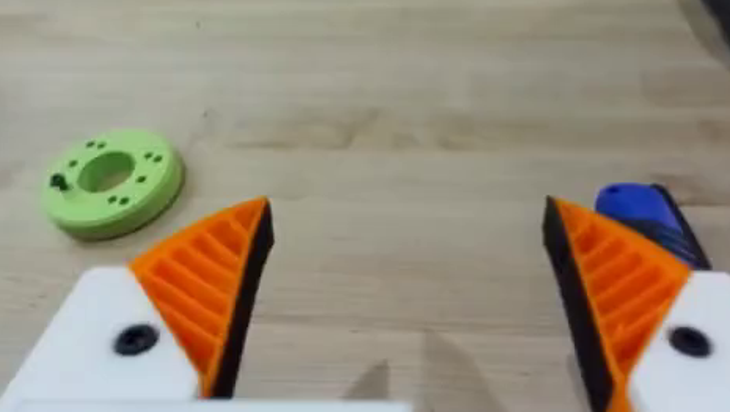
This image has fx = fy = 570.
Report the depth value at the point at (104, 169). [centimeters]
41.8 cm.

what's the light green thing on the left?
a thick ring with small holes

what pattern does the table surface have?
wood grain

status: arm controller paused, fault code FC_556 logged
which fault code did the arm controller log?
FC_556

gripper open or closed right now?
open

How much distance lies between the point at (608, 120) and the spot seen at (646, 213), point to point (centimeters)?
11.6 cm.

